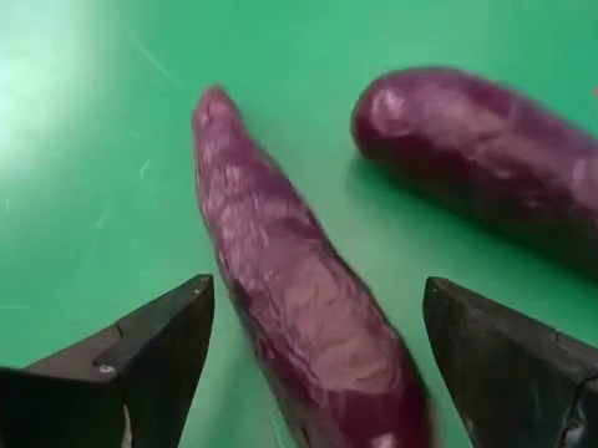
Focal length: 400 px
In this image, the depth of the spot at pixel (374,229) is roughly 15.5 cm.
Taking depth into account, the spot at pixel (461,362) and the spot at pixel (126,113) are 17.7 cm apart.
In the real scene, the spot at pixel (118,285) and the spot at pixel (209,135) are separated by 6.5 cm, point to point.
From the viewpoint of this photo, the spot at pixel (118,285) is 14.4 cm away.
The distance from the camera to the spot at pixel (461,362) is 8.9 cm.
The picture puts the spot at pixel (328,52) at a depth of 21.1 cm.
The spot at pixel (209,135) appears at a camera distance of 14.5 cm.
The vector from the spot at pixel (511,261) to the spot at pixel (328,52) has a length of 13.5 cm.
